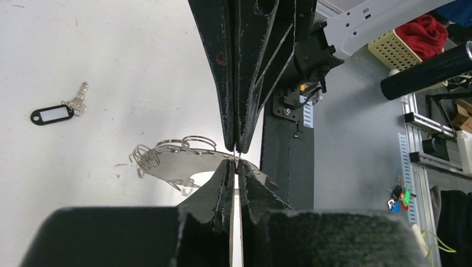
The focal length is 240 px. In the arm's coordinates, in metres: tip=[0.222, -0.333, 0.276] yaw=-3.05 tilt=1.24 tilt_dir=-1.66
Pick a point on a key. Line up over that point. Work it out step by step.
Key: pixel (53, 114)
Going straight down, the gripper lands at: (161, 194)
Error right in the picture ≈ -0.155 m
Error up in the picture ≈ 0.100 m
Picture right, in the arm's axes = (cos(yaw), sin(yaw)) = (cos(-3.05), sin(-3.05)) = (-0.996, -0.091)
Picture up, in the arm's axes = (-sin(yaw), cos(yaw)) = (0.091, -0.996)
Move = error right * picture right + error up * picture up = -0.155 * (-0.996, -0.091) + 0.100 * (0.091, -0.996) = (0.163, -0.085) m
Target = tip + move = (0.222, -0.333) + (0.163, -0.085) = (0.385, -0.418) m
Length of the move = sqrt(0.163^2 + (-0.085)^2) = 0.184 m
Lined up before the move (within 0.02 m)? 0.184 >= 0.02, so no
